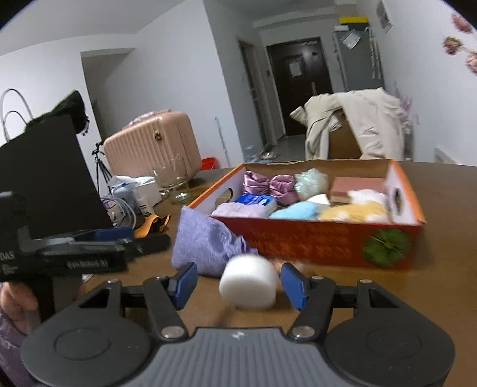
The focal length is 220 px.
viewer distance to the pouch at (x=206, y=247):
27.9 cm
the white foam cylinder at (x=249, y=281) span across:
5.9 cm
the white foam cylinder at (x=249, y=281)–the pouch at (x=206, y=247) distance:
9.0 cm
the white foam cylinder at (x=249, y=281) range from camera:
20.9 cm
